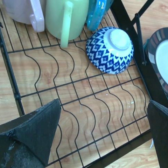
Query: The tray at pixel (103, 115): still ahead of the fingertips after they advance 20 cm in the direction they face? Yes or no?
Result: no
